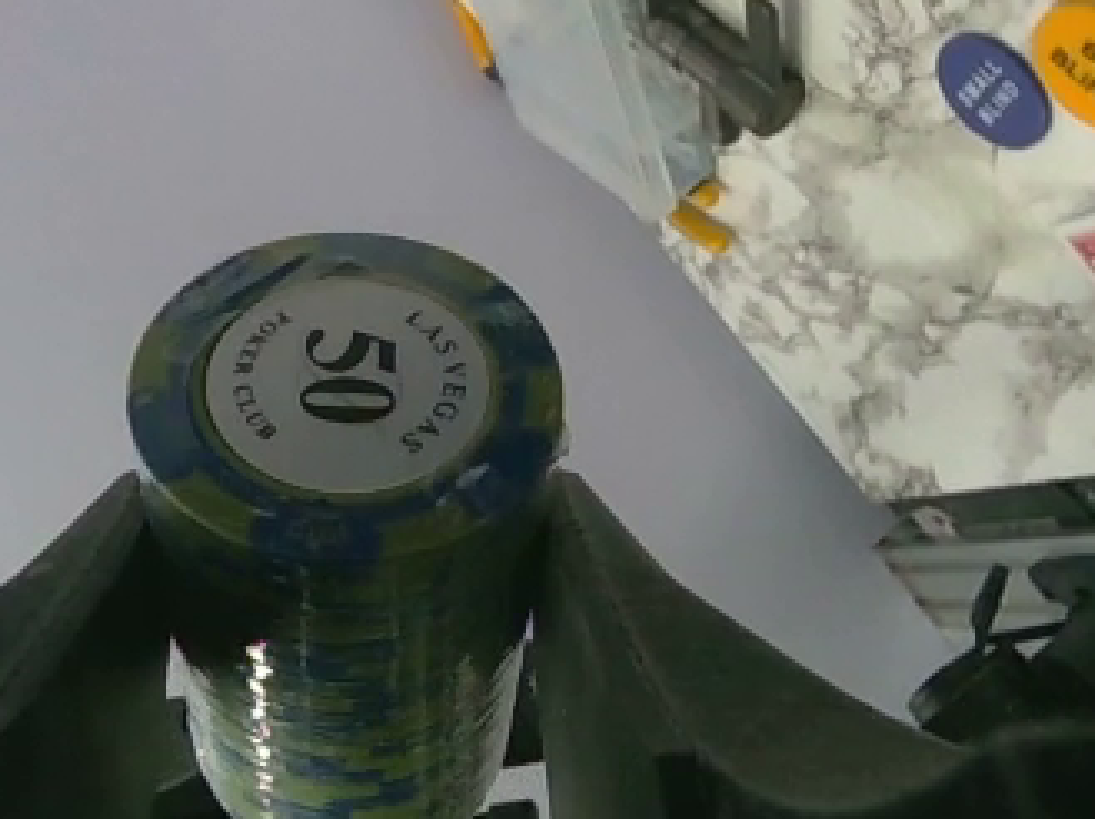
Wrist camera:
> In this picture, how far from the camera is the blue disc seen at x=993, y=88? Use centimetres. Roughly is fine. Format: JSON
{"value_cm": 46}
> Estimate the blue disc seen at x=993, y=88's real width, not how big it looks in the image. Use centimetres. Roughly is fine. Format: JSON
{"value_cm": 5}
